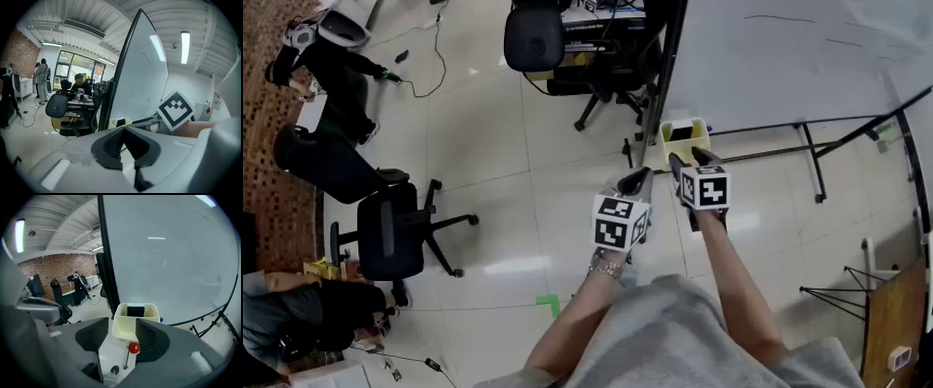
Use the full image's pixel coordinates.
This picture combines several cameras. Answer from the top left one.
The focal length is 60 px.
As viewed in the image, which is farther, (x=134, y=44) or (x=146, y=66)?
(x=146, y=66)

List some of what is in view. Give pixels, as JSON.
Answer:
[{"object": "box", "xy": [112, 122]}]

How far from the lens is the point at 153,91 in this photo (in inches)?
20.59

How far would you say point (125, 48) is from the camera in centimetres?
18.6

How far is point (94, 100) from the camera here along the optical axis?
2.522 feet

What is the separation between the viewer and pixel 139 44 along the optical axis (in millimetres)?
219

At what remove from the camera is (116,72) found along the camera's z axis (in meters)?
0.20

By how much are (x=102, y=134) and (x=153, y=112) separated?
1.02m

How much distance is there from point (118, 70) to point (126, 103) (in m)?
0.17

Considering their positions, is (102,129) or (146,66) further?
(146,66)

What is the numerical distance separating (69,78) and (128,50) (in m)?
3.87

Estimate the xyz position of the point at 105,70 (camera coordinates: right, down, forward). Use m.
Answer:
(-1.092, -1.828, 3.615)

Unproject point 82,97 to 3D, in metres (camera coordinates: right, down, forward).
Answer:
(-0.481, 0.006, 0.616)

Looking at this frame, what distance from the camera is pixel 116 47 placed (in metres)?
2.18

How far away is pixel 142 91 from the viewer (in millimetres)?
364

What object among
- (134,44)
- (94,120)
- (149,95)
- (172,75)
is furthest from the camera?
(172,75)

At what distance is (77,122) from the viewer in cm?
52.9

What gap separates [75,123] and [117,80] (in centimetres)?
67.9
